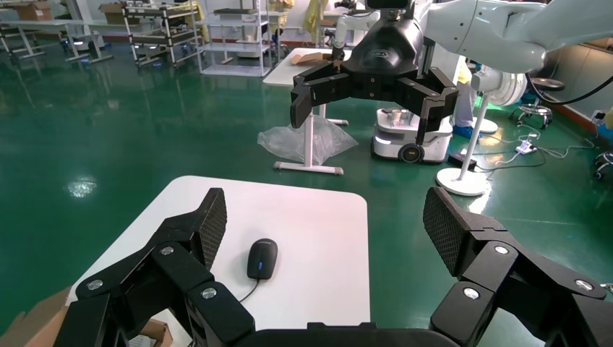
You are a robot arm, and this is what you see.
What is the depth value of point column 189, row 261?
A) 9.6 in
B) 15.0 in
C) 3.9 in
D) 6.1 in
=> C)
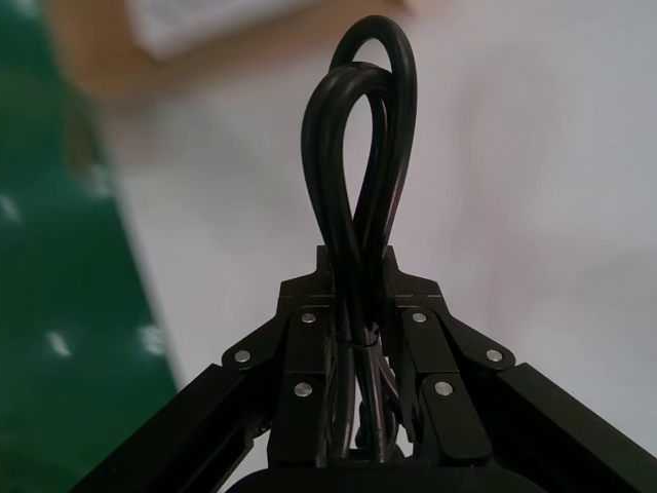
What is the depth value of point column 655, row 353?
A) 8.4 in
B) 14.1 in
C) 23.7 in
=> A)
